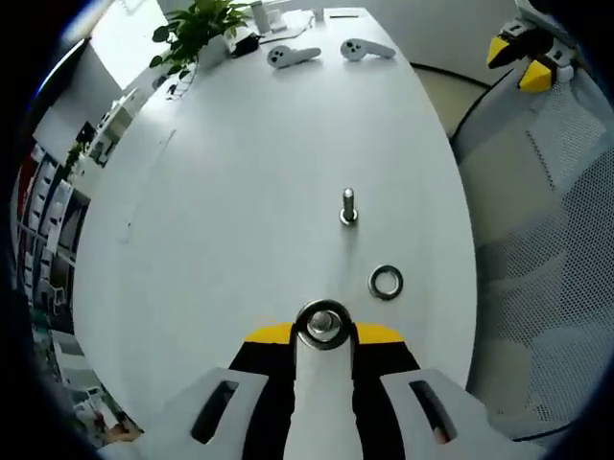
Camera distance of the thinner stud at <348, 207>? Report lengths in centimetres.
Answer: 18.1 cm
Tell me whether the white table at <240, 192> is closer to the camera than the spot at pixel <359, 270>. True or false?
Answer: False
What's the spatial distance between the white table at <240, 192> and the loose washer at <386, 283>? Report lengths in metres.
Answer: 0.216 m
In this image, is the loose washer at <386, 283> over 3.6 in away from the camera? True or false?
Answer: True
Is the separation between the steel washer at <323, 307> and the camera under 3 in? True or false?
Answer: False
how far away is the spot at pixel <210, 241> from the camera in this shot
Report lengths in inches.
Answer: 9.5 in
